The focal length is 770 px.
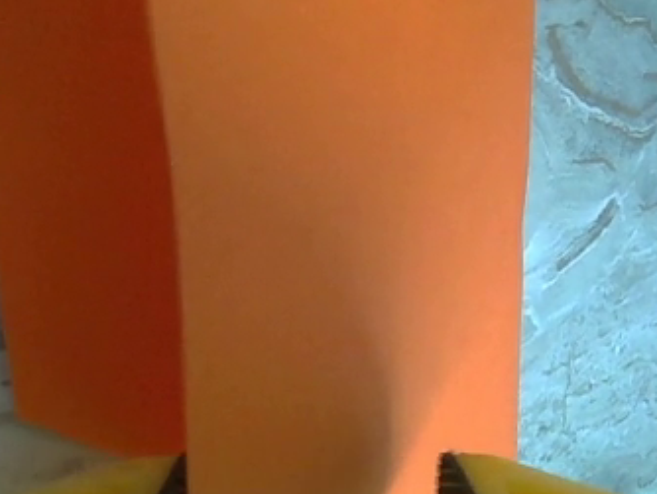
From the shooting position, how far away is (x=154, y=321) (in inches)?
3.31

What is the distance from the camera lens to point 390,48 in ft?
0.340

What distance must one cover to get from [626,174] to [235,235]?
114 mm

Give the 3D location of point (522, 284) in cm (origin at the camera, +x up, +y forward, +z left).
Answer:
(-0.7, 15.2, -3.8)

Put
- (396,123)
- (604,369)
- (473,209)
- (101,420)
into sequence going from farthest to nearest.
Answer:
1. (604,369)
2. (473,209)
3. (396,123)
4. (101,420)

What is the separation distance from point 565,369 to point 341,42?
111 millimetres

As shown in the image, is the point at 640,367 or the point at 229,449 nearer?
the point at 229,449

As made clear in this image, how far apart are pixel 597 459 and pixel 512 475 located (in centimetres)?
13.5

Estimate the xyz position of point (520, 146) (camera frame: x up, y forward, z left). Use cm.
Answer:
(1.8, 13.7, -3.4)

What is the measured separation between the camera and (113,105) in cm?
7.5

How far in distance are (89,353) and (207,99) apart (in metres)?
0.030

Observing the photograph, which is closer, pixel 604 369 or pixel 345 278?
pixel 345 278

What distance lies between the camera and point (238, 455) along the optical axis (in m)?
0.096

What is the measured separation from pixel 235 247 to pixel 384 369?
0.126ft

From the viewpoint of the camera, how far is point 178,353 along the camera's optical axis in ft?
0.283

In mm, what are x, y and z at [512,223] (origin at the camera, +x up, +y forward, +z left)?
(4, 142, -34)

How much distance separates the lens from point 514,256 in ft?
0.476

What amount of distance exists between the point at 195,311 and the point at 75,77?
2.9 cm

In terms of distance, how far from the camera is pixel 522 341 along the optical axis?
161 millimetres

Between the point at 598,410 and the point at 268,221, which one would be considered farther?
the point at 598,410

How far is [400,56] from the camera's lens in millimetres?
106

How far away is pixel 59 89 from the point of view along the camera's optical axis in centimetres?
7.3

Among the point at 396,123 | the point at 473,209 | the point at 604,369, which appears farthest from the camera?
the point at 604,369
